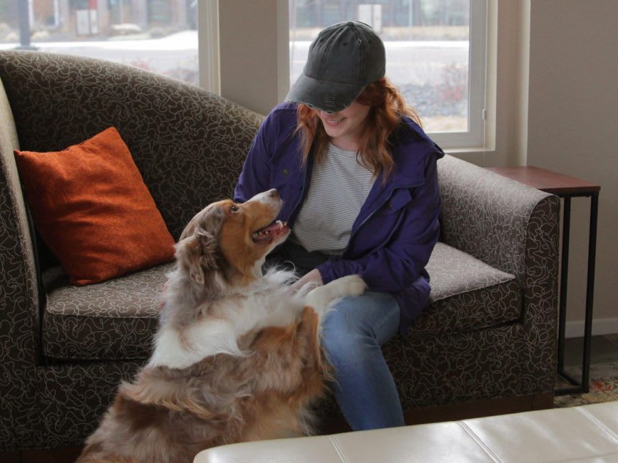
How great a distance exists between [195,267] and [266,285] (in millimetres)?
216

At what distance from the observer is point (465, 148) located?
11.6 feet

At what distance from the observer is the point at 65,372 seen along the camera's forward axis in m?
2.25

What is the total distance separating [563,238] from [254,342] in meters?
1.51

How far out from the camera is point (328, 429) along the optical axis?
245cm

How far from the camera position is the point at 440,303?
242 cm

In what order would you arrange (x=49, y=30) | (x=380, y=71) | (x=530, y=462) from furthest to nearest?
(x=49, y=30) → (x=380, y=71) → (x=530, y=462)

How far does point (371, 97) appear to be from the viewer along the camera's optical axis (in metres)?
2.19

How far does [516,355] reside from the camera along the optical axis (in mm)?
2532

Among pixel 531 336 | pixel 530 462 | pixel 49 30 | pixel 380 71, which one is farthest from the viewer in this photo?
pixel 49 30

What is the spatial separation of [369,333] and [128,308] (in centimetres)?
67

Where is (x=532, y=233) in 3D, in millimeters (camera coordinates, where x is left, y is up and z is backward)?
(-666, -7, -2486)

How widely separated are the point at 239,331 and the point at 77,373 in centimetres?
59

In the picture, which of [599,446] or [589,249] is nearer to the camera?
[599,446]

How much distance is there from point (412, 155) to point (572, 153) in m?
1.41

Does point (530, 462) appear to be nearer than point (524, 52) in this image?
Yes

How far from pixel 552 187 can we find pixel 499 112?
0.75 m

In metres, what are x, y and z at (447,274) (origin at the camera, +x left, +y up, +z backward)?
(-0.42, -0.13, -2.56)

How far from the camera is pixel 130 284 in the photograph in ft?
8.13

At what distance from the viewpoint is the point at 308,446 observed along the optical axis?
1.44 meters

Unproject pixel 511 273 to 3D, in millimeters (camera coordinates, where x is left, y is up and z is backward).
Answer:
(-621, -130, -2561)

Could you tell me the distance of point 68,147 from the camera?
2746 mm

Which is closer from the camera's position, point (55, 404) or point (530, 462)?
point (530, 462)
